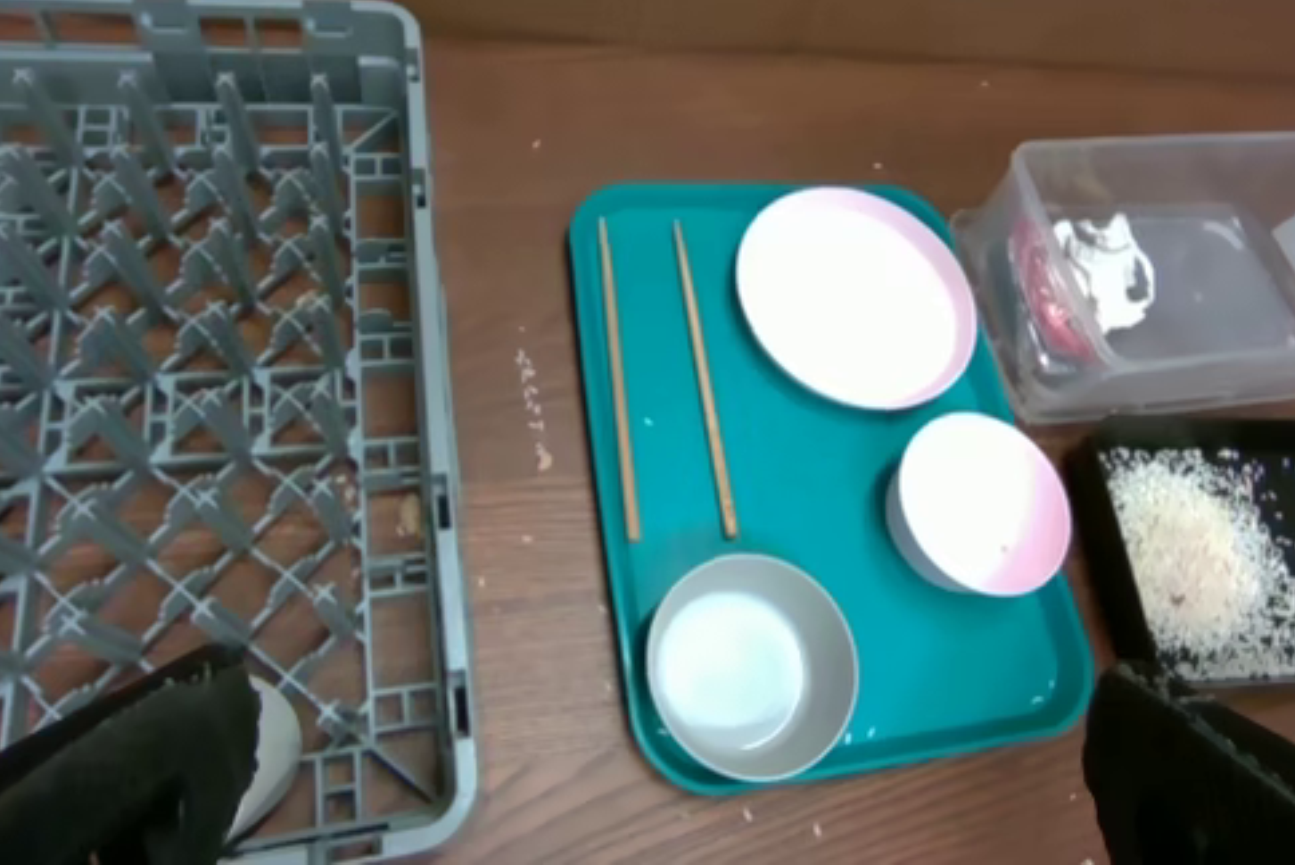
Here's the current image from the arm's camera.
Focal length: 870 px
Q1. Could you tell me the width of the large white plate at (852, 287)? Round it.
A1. 18 cm.

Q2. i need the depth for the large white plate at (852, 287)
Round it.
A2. 65 cm.

